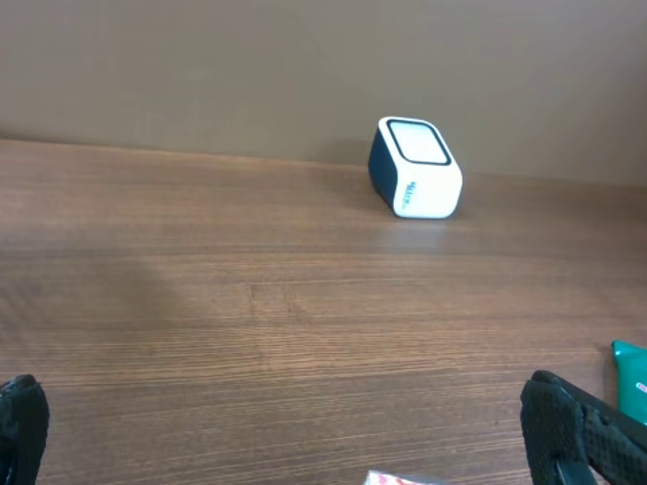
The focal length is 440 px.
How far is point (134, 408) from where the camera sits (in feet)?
0.841

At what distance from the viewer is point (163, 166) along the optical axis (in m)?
0.531

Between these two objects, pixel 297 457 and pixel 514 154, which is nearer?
pixel 297 457

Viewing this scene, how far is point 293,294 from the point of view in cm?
37.8

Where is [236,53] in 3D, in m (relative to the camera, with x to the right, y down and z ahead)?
(-0.108, -0.235, 0.535)

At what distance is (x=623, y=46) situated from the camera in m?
0.664

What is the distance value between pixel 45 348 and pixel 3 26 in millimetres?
395

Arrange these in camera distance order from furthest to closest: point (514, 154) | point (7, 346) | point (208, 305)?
point (514, 154) → point (208, 305) → point (7, 346)

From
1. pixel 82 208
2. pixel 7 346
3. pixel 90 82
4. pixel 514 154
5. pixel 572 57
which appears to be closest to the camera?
pixel 7 346

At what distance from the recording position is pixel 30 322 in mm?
292

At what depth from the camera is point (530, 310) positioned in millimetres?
434

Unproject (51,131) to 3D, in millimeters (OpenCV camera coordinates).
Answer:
(-344, -141, 529)

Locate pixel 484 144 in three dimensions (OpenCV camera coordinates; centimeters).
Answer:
(25.2, -15.3, 70.3)

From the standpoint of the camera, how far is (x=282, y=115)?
23.36 inches

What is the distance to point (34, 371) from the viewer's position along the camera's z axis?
26.1 centimetres

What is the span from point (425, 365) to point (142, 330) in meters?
0.214

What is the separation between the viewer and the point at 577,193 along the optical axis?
74.4 centimetres

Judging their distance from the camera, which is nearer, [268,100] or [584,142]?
[268,100]

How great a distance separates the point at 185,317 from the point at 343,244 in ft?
0.631

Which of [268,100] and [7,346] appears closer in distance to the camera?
[7,346]

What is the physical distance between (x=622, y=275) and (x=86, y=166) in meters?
0.641

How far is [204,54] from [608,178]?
2.361 ft

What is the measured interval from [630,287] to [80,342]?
1.834ft
